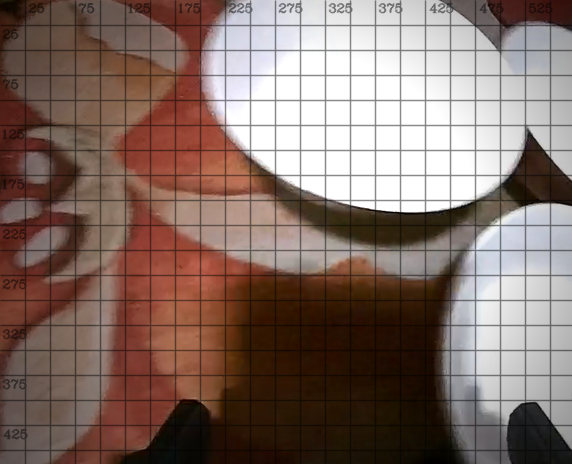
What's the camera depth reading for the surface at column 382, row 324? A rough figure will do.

0.16 meters

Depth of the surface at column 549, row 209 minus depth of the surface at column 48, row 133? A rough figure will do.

-0.04 meters

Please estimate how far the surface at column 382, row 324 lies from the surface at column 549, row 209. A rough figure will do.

0.07 meters

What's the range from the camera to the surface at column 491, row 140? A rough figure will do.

0.14 meters

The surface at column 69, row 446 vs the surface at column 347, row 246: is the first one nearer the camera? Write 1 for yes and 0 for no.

1

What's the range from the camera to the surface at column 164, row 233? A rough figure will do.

0.16 meters

